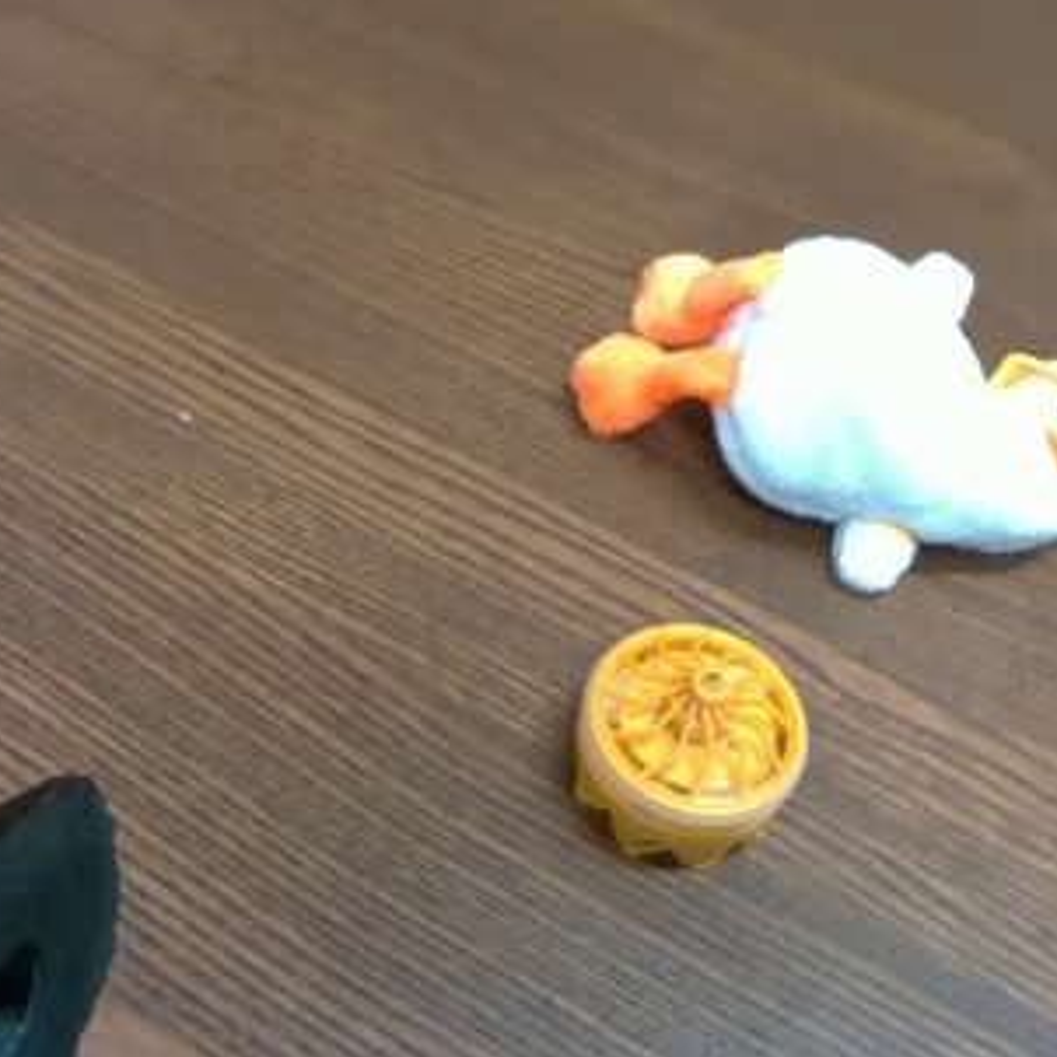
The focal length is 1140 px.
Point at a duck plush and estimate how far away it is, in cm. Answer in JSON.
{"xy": [908, 449], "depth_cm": 31.0}
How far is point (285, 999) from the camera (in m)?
0.212
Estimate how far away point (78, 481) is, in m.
0.288
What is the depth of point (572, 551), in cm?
31.3
